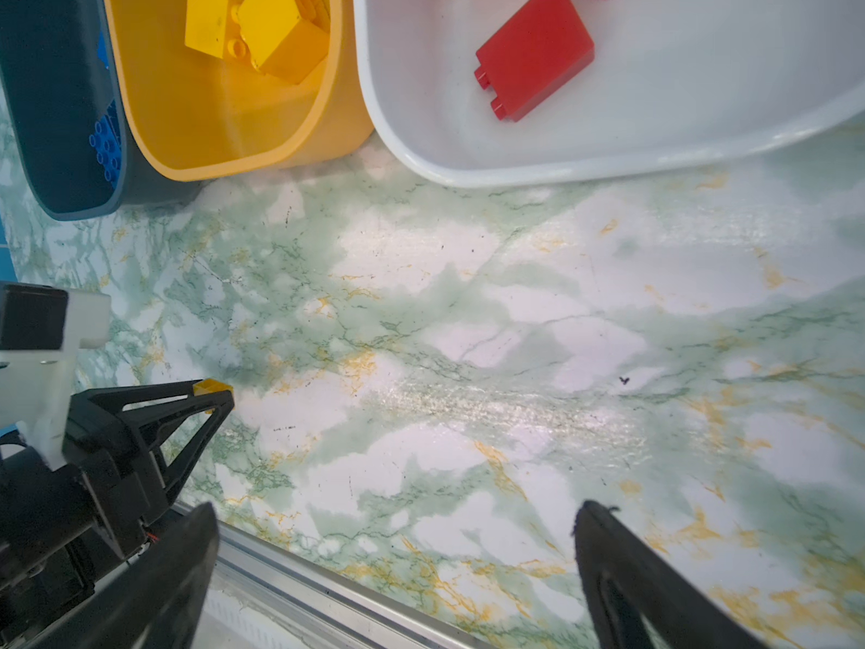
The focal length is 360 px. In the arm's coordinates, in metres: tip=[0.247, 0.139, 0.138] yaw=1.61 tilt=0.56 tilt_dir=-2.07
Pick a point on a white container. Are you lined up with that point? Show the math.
White container: pixel (715, 79)
Going straight down, the gripper lands at: (498, 368)
Error right in the image ≈ 0.079 m
Error up in the image ≈ 0.124 m
Image right, in the arm's axes = (cos(yaw), sin(yaw)) = (cos(1.61), sin(1.61)) = (-0.039, 0.999)
Image up, in the arm's axes = (-sin(yaw), cos(yaw)) = (-0.999, -0.039)
Move = error right × image right + error up × image up = 0.079 × (-0.039, 0.999) + 0.124 × (-0.999, -0.039) = (-0.127, 0.074) m
Goal = tip + move = (0.247, 0.139) + (-0.127, 0.074) = (0.120, 0.213) m
Distance to move = √((-0.127)² + 0.074²) = 0.147 m
Lined up (within 0.02 m)? 0.147 ≥ 0.02, so no
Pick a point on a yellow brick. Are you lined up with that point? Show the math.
Yellow brick: pixel (287, 43)
Going straight down, the gripper lands at: (498, 368)
Error right in the image ≈ -0.111 m
Error up in the image ≈ 0.165 m
Image right, in the arm's axes = (cos(yaw), sin(yaw)) = (cos(1.61), sin(1.61)) = (-0.039, 0.999)
Image up, in the arm's axes = (-sin(yaw), cos(yaw)) = (-0.999, -0.039)
Move = error right × image right + error up × image up = -0.111 × (-0.039, 0.999) + 0.165 × (-0.999, -0.039) = (-0.161, -0.117) m
Goal = tip + move = (0.247, 0.139) + (-0.161, -0.117) = (0.086, 0.022) m
Distance to move = √((-0.161)² + (-0.117)²) = 0.199 m
Lined up (within 0.02 m)? 0.199 ≥ 0.02, so no
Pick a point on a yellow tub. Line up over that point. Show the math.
Yellow tub: pixel (218, 120)
Going straight down, the gripper lands at: (498, 368)
Error right in the image ≈ -0.200 m
Error up in the image ≈ 0.148 m
Image right, in the arm's axes = (cos(yaw), sin(yaw)) = (cos(1.61), sin(1.61)) = (-0.039, 0.999)
Image up, in the arm's axes = (-sin(yaw), cos(yaw)) = (-0.999, -0.039)
Move = error right × image right + error up × image up = -0.200 × (-0.039, 0.999) + 0.148 × (-0.999, -0.039) = (-0.140, -0.206) m
Goal = tip + move = (0.247, 0.139) + (-0.140, -0.206) = (0.107, -0.067) m
Distance to move = √((-0.140)² + (-0.206)²) = 0.249 m
Lined up before the move (within 0.02 m)? 0.249 ≥ 0.02, so no
